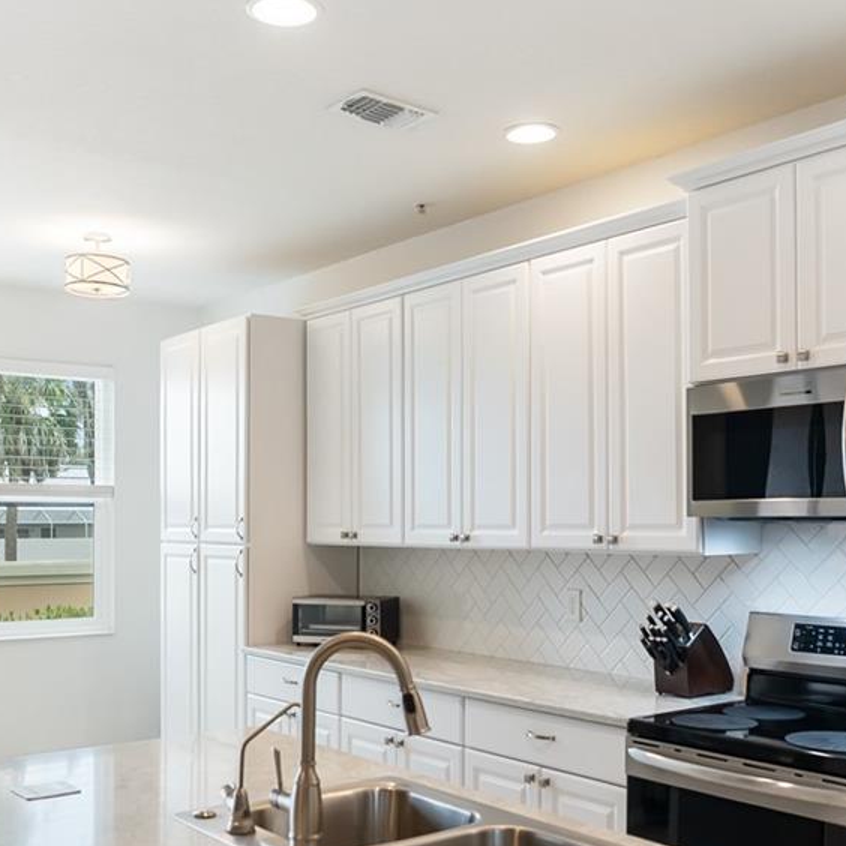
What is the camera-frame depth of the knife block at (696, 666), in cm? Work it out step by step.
Edges: (653, 679), (735, 679)
Real span across the line of sight ≈ 27.4 cm
Span in pixels = 735 - 653 = 82 px
Focal length ≈ 1070 px
Distance from the camera = focal length * real span / span in pixels = 1070 * 27.4 / 82 = 357.5 cm
